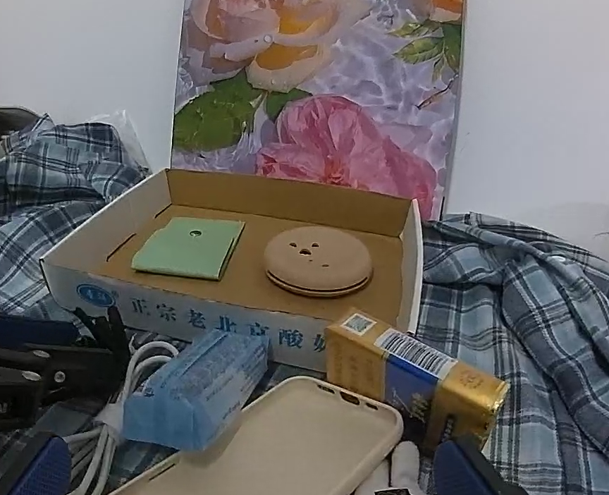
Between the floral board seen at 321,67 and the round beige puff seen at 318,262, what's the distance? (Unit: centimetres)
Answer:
around 20.7 centimetres
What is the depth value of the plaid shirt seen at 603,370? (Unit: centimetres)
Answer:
around 22.6 centimetres
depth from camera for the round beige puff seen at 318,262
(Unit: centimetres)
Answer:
around 31.3 centimetres
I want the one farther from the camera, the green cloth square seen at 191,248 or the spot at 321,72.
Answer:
the spot at 321,72
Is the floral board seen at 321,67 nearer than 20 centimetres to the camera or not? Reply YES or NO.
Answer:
NO
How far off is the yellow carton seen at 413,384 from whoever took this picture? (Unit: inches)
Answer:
around 6.7 inches
